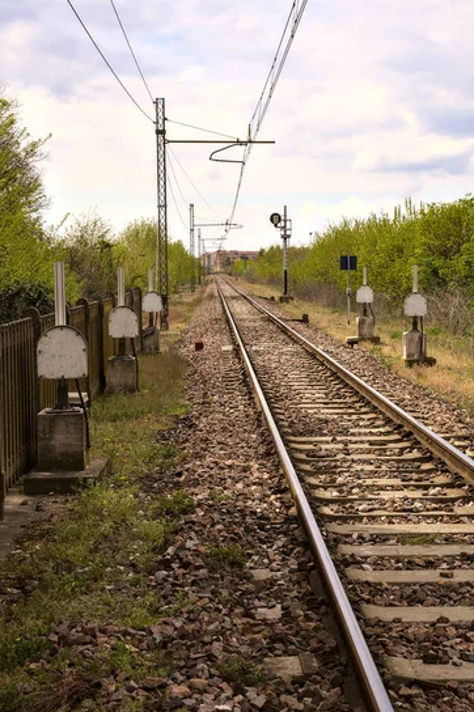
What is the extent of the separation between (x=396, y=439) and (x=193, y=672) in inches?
230

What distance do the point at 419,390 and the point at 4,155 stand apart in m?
8.31

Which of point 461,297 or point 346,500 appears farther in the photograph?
point 461,297

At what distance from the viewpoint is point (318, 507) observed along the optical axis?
275 inches

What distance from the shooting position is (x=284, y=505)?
7.13m

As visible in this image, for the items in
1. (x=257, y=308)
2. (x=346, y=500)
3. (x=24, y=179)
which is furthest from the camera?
(x=257, y=308)

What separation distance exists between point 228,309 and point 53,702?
35.2m

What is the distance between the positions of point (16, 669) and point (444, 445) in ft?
18.0

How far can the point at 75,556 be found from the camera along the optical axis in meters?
5.89

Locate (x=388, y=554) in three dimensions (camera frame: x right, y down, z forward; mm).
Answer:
(1099, 1441, 5891)

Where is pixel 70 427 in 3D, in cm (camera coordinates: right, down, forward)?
(-166, 71, 802)

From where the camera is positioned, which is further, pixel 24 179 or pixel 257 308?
pixel 257 308

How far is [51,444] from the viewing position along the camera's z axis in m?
8.03

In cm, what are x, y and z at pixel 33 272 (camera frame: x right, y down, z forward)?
(-479, -195, 1900)

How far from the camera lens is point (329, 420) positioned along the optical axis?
36.2 feet

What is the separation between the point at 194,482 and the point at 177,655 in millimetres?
3610

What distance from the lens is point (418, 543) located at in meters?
6.14

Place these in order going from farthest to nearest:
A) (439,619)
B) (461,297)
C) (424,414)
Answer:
(461,297)
(424,414)
(439,619)

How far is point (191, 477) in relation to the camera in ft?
26.9

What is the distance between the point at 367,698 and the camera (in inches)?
152

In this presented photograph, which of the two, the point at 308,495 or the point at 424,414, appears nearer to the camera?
the point at 308,495

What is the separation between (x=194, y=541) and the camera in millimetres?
6163

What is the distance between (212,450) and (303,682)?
17.5 ft
